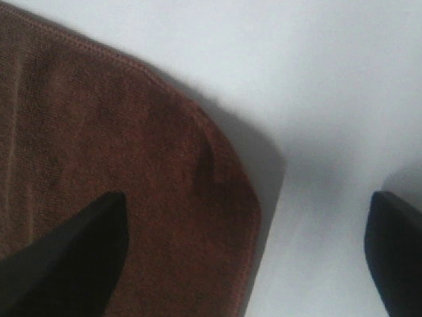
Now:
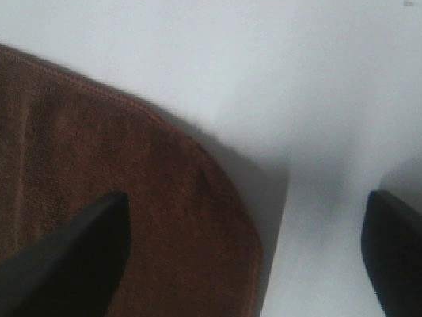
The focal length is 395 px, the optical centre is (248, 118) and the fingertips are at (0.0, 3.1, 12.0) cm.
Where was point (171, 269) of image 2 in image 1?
[166, 234]
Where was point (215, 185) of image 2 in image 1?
[215, 149]
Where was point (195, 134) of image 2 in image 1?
[197, 97]
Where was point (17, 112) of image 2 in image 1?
[10, 69]
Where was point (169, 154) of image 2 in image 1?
[169, 117]
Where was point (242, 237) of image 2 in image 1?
[240, 201]
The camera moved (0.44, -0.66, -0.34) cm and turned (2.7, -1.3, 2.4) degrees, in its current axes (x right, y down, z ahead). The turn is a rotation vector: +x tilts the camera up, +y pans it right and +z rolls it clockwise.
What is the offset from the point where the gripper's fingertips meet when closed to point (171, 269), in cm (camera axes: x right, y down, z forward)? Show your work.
Same point in image 1: (166, 234)
Lens distortion: small
Corrected for the turn = (166, 234) rotated by (-2.7, 1.3, -2.4) degrees = (179, 257)
Parallax in y = 257 − 269 = -12 px
Pixels from centre = 257 − 118 = 139 px
Depth = (focal length × move down − pixels from centre × move ahead) ÷ parallax = (395 × (-0.66) − 139 × (-0.34)) ÷ (-12) = (-260.7 − (-47.26)) ÷ (-12) = -213.44 ÷ (-12) = 17.8 cm
Right of the camera = (x − centre x) × depth ÷ focal length = (171 − 248) × 17.8 ÷ 395 = -3.5 cm
Down from the camera = (y − centre y) × depth ÷ focal length = (269 − 118) × 17.8 ÷ 395 = 6.8 cm
From the fingertips = (right, down, depth) − fingertips = (-3.5, 6.8, 17.8) − (0.0, 3.1, 12.0) = (-3.5, 3.7, 5.8) cm
Would the fingertips close on that exact spot? no
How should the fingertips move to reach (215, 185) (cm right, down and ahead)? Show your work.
Same point in image 1: (215, 149)
Lens distortion: small
Corrected for the turn = (215, 149) rotated by (-2.7, 1.3, -2.4) degrees = (226, 169)
Parallax in y = 169 − 185 = -16 px
Pixels from centre = 169 − 118 = 51 px
Depth = (focal length × move down − pixels from centre × move ahead) ÷ parallax = (395 × (-0.66) − 51 × (-0.34)) ÷ (-16) = (-260.7 − (-17.34)) ÷ (-16) = -243.36 ÷ (-16) = 15.2 cm
Right of the camera = (x − centre x) × depth ÷ focal length = (215 − 248) × 15.2 ÷ 395 = -1.3 cm
Down from the camera = (y − centre y) × depth ÷ focal length = (185 − 118) × 15.2 ÷ 395 = 2.6 cm
From the fingertips = (right, down, depth) − fingertips = (-1.3, 2.6, 15.2) − (0.0, 3.1, 12.0) = (-1.3, -0.5, 3.2) cm
Would the fingertips close on that exact spot? no
